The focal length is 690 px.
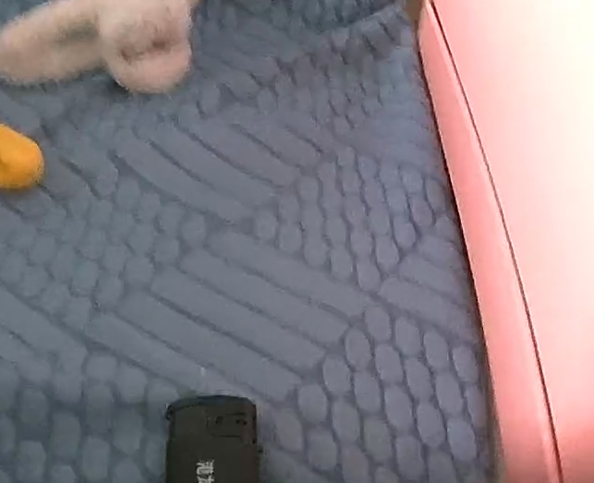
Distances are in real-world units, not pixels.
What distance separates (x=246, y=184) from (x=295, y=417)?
0.106 meters

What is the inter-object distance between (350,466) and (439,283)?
85 millimetres

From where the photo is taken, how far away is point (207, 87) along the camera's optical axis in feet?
1.042

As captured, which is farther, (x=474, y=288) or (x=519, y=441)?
(x=474, y=288)

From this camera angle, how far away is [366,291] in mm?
251

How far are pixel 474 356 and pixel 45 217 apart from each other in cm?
17.2

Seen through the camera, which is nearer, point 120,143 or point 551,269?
point 551,269

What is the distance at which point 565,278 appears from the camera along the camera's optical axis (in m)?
0.175

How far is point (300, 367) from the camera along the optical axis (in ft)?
0.739

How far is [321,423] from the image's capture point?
0.696ft

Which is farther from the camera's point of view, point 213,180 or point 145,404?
point 213,180

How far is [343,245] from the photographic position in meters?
0.263

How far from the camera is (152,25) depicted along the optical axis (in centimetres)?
29.7

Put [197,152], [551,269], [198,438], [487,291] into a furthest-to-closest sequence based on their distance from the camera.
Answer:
[197,152] > [487,291] > [551,269] > [198,438]

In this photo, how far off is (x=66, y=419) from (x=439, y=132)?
0.694 ft

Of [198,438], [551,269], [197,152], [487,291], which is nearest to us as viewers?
[198,438]

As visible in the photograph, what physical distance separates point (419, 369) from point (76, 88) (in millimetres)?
206

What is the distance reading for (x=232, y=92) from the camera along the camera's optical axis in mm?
316

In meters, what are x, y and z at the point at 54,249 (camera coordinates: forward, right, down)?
(0.247, -0.091, 0.002)

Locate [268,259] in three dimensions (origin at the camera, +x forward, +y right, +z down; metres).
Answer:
(0.254, -0.011, 0.007)

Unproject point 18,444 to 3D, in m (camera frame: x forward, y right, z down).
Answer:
(0.194, -0.087, 0.062)

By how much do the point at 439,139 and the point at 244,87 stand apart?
94 mm

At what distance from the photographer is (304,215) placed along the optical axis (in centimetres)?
27.2
